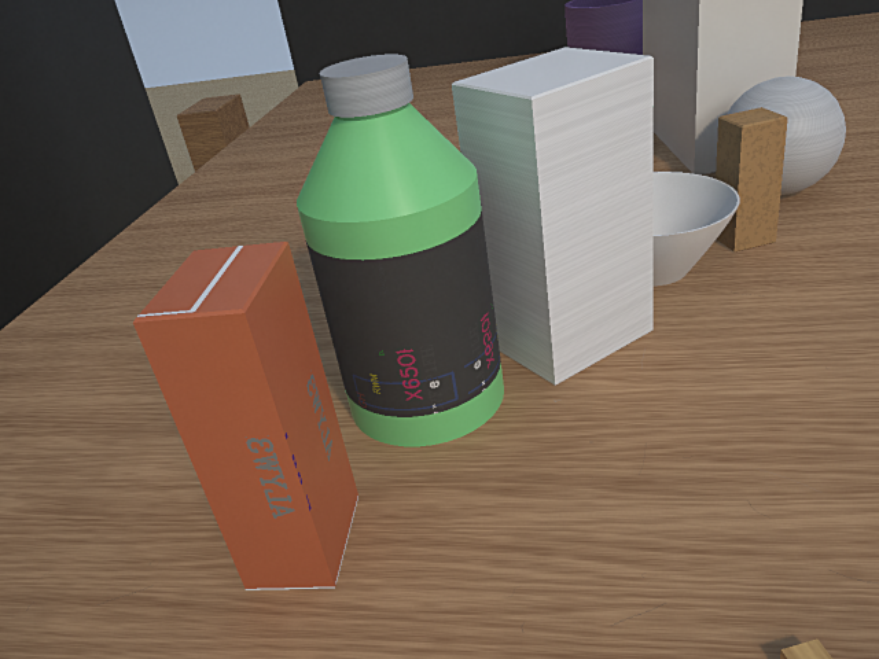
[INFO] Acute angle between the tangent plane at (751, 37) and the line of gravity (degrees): 0
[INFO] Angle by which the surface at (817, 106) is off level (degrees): 48
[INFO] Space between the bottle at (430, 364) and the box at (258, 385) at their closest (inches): 1.2
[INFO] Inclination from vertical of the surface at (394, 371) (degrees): 0
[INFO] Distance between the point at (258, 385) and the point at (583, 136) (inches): 5.9
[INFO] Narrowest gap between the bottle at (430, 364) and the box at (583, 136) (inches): 0.4
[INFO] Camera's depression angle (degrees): 31
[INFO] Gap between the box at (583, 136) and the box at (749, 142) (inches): 3.3
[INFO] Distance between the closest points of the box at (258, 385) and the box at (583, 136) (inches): 3.8
